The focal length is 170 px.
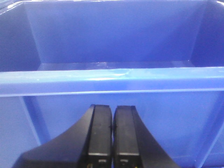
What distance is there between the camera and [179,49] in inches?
19.06

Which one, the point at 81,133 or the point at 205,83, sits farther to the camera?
the point at 205,83

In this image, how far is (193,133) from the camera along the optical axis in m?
0.198

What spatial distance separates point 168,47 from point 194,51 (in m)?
0.071

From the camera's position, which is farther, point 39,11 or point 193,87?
point 39,11

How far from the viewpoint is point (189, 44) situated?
18.84 inches

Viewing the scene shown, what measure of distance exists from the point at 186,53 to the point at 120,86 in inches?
16.36

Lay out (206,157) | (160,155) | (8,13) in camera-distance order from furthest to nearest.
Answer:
(8,13)
(206,157)
(160,155)

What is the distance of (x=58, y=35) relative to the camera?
45.7 cm

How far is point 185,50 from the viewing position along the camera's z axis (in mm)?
486

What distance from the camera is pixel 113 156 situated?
81 millimetres

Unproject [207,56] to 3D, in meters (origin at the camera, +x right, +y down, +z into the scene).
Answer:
(0.239, -0.048, 0.415)

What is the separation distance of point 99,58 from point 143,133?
1.366ft

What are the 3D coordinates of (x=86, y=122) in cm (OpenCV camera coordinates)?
(-1.2, 2.6, 9.6)

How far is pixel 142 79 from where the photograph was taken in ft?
0.469

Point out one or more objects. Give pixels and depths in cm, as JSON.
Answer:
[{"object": "bin", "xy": [112, 78], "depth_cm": 14.0}]

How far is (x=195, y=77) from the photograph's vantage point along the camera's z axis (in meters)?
0.147

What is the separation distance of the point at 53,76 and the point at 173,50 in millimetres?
417
